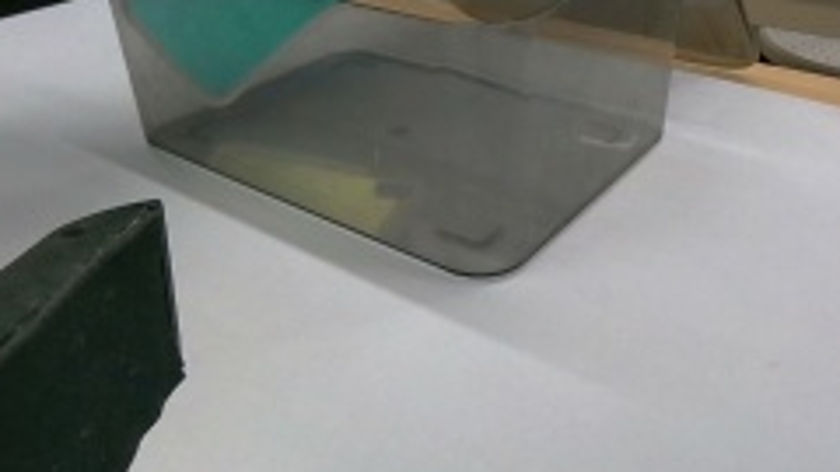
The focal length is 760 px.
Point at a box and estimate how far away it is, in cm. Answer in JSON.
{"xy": [435, 106], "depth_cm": 25.2}
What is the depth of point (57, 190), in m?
0.35
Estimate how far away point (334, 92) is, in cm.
28.0
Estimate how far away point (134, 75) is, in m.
0.36
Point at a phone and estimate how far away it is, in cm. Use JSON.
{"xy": [218, 15], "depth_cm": 30.1}
